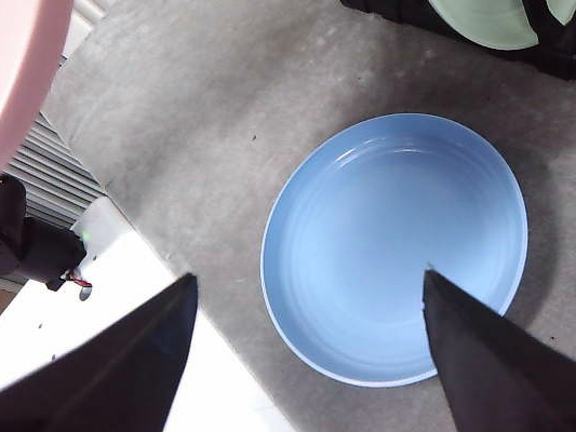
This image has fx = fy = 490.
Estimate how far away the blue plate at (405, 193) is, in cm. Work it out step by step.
Actual size ≈ 19.6 cm
Opposite edges: (286, 341), (497, 152)
Size in the image = √((497 - 286)² + (341 - 152)²) = 283 px
Depth = focal length × actual size / size in the image = 490 × 19.6 / 283 = 33.9 cm
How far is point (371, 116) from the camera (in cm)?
42.9
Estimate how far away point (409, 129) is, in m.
0.38
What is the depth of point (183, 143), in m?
0.55
